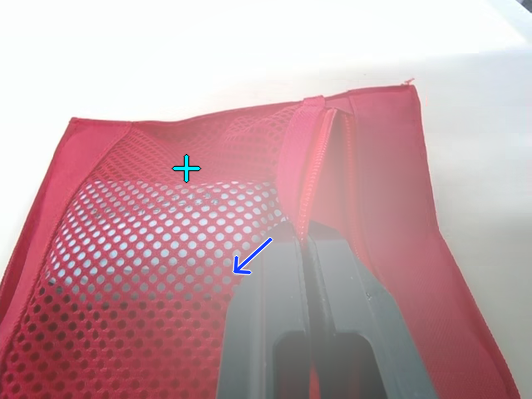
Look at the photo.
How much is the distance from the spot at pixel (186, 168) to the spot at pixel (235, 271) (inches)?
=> 2.1
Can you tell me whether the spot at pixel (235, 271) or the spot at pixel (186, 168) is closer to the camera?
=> spot at pixel (235, 271)
